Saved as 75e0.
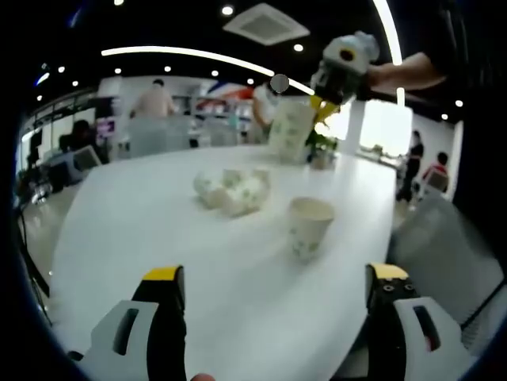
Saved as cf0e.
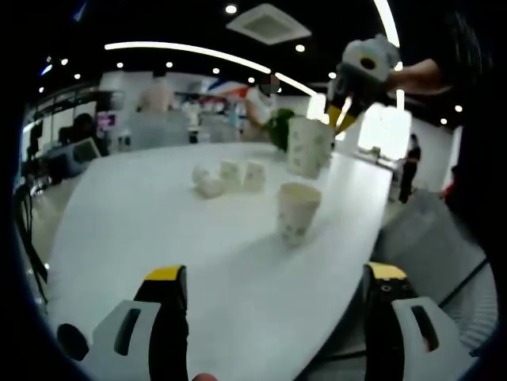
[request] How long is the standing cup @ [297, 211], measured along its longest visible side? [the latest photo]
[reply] I make the standing cup @ [297, 211] about 10.0 centimeters.
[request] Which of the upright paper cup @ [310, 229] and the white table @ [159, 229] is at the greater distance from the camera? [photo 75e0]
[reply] The white table, by depth.
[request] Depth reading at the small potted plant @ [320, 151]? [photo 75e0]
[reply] 86.6 centimeters, roughly.
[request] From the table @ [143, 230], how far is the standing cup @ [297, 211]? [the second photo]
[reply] Approximately 27.8 centimeters.
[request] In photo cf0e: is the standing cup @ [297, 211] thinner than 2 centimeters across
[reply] No.
